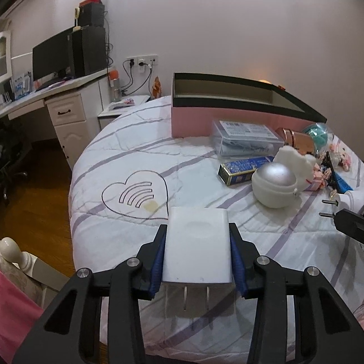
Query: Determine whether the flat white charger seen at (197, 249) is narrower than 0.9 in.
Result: No.
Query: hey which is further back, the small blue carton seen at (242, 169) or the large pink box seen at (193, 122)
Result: The large pink box.
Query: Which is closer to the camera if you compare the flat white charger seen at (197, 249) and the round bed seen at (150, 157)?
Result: The flat white charger.
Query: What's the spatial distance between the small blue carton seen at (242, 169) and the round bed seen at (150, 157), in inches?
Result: 4.2 in.
